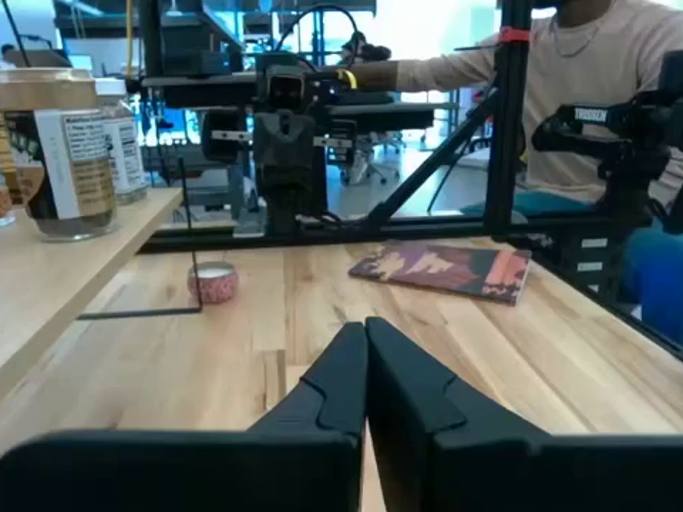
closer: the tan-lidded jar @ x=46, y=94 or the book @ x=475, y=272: the tan-lidded jar
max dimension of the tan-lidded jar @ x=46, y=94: 0.119 m
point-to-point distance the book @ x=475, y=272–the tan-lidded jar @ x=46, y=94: 0.535 m
